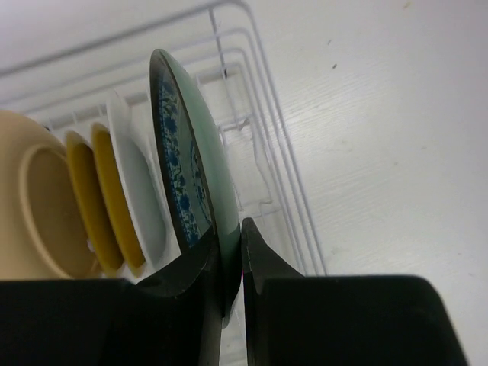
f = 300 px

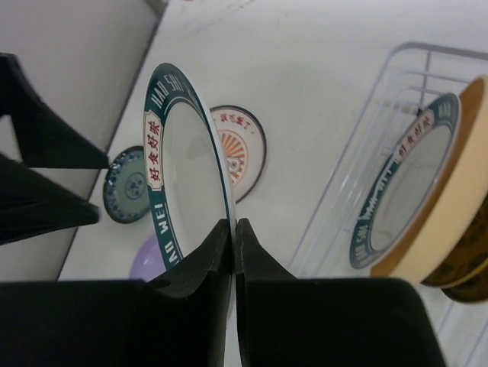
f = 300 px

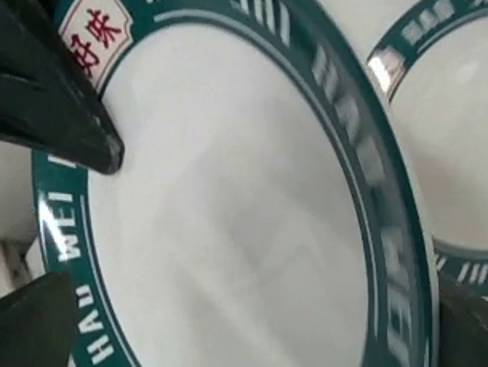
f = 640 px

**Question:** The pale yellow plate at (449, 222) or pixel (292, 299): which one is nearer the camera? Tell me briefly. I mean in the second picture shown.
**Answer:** Pixel (292, 299), by the look of it.

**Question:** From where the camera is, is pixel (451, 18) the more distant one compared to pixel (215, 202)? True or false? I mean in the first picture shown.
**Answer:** True.

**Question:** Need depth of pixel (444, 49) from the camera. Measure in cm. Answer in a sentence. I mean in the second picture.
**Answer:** I'd say 38.1 cm.

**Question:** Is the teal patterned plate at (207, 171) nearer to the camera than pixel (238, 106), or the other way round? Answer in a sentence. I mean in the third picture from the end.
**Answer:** The teal patterned plate at (207, 171) is nearer the lens.

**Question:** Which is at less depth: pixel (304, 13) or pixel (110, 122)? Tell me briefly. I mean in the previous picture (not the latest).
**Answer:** Pixel (304, 13), it seems.

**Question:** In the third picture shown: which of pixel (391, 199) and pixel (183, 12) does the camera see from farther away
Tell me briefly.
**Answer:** Pixel (183, 12), I'd say.

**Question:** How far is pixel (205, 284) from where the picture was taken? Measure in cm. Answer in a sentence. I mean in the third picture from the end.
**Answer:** I'd say 7.1 cm.

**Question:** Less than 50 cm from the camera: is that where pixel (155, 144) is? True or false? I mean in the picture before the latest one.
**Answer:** True.

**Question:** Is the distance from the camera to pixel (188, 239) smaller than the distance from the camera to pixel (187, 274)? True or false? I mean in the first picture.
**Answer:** False.

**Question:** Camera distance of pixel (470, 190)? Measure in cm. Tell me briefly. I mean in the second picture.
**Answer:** Roughly 16.9 cm.

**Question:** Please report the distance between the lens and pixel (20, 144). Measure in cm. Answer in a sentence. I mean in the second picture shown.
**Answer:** I'd estimate 26.8 cm.

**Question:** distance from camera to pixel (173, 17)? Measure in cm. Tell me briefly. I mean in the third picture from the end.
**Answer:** About 35.8 cm.

